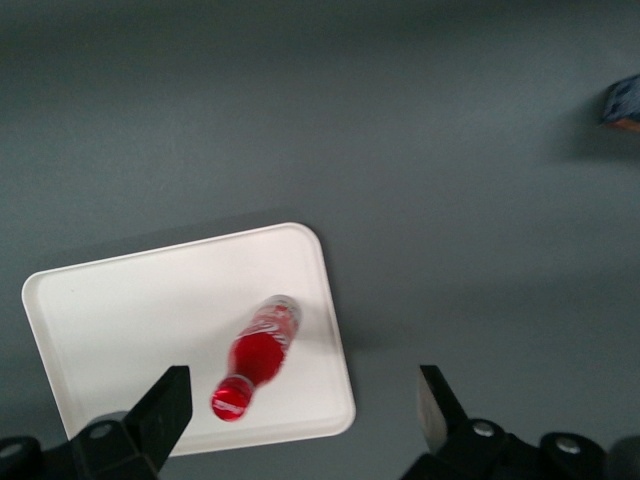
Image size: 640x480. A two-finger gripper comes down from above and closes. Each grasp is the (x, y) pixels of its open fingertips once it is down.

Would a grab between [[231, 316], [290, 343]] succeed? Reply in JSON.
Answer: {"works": false, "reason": "misses"}

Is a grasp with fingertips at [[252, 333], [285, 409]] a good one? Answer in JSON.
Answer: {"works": false, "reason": "slips"}

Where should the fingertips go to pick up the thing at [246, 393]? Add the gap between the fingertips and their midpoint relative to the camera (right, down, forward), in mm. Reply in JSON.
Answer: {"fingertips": [[216, 359], [273, 387]], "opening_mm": 51, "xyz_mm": [-64, 107, 308]}

